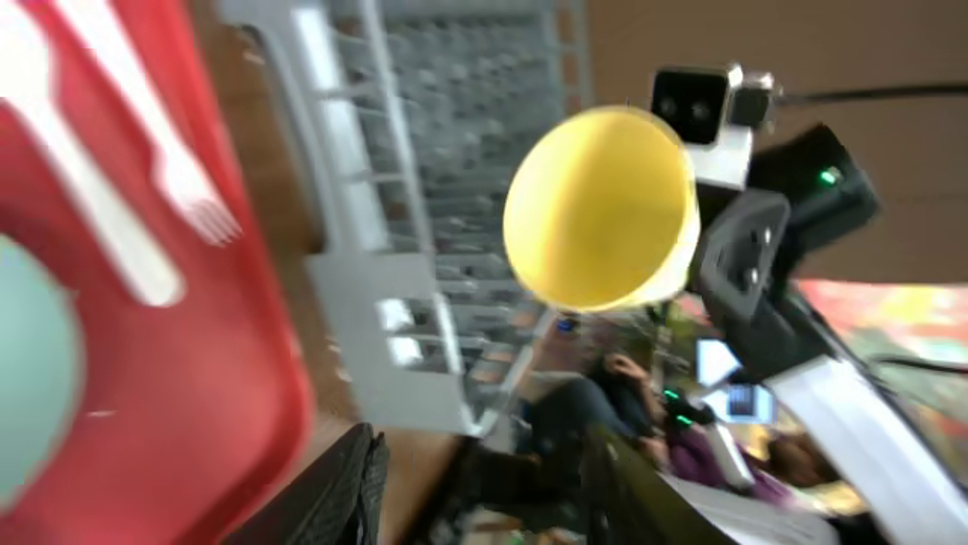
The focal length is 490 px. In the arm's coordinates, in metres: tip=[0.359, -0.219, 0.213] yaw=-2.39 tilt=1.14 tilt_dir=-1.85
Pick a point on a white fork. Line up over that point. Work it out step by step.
White fork: at (183, 180)
Where the gripper would land: (46, 367)
Error right in the picture: about 0.068 m
Error up in the picture: about 0.088 m
Picture right, in the arm's axes = (cos(yaw), sin(yaw)) = (cos(-2.39), sin(-2.39)) = (-0.731, -0.683)
Picture up, in the arm's axes = (-sin(yaw), cos(yaw)) = (0.683, -0.731)
Move = error right * picture right + error up * picture up = 0.068 * (-0.731, -0.683) + 0.088 * (0.683, -0.731) = (0.010, -0.111) m
New position = tip + move = (0.359, -0.219) + (0.010, -0.111) = (0.369, -0.330) m
Distance to move = sqrt(0.010^2 + (-0.111)^2) = 0.111 m
Already lined up (within 0.02 m)? 0.111 >= 0.02, so no
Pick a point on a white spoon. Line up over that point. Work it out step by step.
White spoon: at (148, 273)
Where the gripper would land: (46, 367)
Error right in the picture: about 0.053 m
Error up in the picture: about 0.037 m
Picture right, in the arm's axes = (cos(yaw), sin(yaw)) = (cos(-2.39), sin(-2.39)) = (-0.731, -0.683)
Picture up, in the arm's axes = (-sin(yaw), cos(yaw)) = (0.683, -0.731)
Move = error right * picture right + error up * picture up = 0.053 * (-0.731, -0.683) + 0.037 * (0.683, -0.731) = (-0.013, -0.063) m
New position = tip + move = (0.359, -0.219) + (-0.013, -0.063) = (0.346, -0.282) m
Distance to move = sqrt((-0.013)^2 + (-0.063)^2) = 0.064 m
Already lined up (within 0.02 m)? 0.064 >= 0.02, so no
